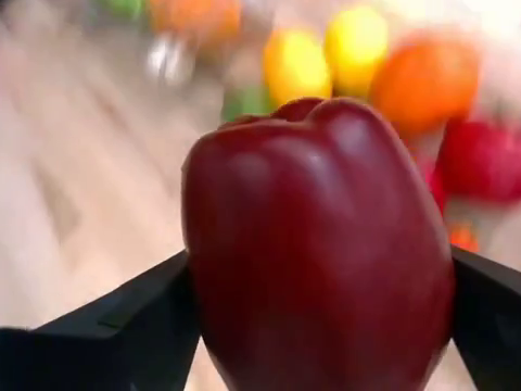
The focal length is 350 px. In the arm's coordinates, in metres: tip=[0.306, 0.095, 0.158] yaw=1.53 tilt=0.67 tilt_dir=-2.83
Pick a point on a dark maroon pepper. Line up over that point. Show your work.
Dark maroon pepper: pixel (319, 239)
Going straight down, the gripper lands at: (327, 257)
Offset right in the image ≈ 0.007 m, after correcting for the viewing angle (in raw pixels, the point is left of the landing spot)
Offset up in the image ≈ -0.002 m
Image right, in the arm's axes = (cos(yaw), sin(yaw)) = (cos(1.53), sin(1.53)) = (0.041, 0.999)
Image up, in the arm's axes = (-sin(yaw), cos(yaw)) = (-0.999, 0.041)
Move = offset right × image right + offset up × image up = 0.007 × (0.041, 0.999) + (-0.002) × (-0.999, 0.041) = (0.002, 0.007) m
New position = tip + move = (0.306, 0.095) + (0.002, 0.007) = (0.308, 0.102) m
Length of the move = √(0.002² + 0.007²) = 0.007 m
Lined up before the move (within 0.02 m)? 0.007 < 0.02, so yes
